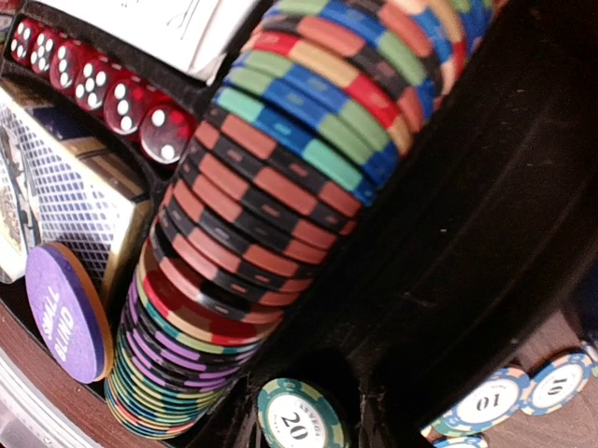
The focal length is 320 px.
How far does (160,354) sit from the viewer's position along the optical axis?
65 mm

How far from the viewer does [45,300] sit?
0.076 m

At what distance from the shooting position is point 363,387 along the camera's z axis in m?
0.104

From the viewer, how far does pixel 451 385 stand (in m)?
0.074

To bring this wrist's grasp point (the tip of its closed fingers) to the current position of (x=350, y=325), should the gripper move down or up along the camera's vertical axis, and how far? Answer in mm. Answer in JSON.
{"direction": "up", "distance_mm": 21}

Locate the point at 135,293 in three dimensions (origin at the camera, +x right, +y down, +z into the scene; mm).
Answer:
(-40, 17, 66)

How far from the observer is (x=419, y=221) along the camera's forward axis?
0.086 m

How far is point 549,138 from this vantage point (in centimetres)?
7.0

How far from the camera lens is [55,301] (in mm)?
72

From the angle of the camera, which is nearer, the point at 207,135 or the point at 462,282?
the point at 207,135

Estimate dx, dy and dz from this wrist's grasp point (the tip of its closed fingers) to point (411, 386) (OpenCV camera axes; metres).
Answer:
(0.033, -0.001, -0.004)

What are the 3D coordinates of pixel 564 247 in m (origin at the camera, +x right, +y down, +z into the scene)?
(0.067, 0.007, 0.062)

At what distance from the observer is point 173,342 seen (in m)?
0.063

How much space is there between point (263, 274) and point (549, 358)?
13.1 cm

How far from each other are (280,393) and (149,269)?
6.7 centimetres

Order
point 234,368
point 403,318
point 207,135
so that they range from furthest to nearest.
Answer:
point 403,318 → point 234,368 → point 207,135

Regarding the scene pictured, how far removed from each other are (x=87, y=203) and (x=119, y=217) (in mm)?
13

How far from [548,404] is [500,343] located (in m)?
0.095

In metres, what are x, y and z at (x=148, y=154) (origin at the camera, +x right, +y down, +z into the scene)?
(-0.042, -0.018, 0.077)

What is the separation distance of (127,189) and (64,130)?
0.033 meters

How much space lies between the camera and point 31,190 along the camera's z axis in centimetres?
7.6

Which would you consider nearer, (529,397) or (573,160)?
(573,160)

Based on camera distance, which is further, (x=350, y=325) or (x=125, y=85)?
(x=350, y=325)

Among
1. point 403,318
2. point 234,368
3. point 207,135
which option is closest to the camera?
point 207,135

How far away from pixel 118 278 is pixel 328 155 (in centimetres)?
7.5

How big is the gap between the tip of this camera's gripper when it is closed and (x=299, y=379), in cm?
0.8

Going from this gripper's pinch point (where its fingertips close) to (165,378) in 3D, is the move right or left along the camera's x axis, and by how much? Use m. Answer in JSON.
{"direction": "left", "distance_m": 0.037}
